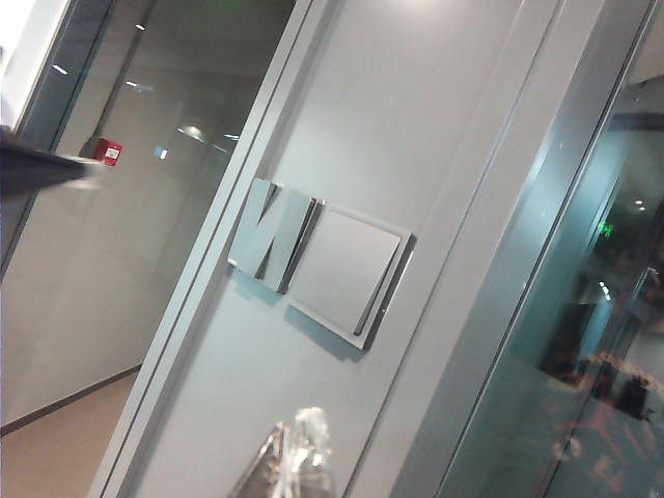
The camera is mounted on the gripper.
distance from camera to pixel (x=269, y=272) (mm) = 414
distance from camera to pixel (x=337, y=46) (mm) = 439
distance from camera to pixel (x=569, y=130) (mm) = 303
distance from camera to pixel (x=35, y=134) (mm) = 1213
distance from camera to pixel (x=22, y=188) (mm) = 342
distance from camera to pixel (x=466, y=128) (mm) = 334
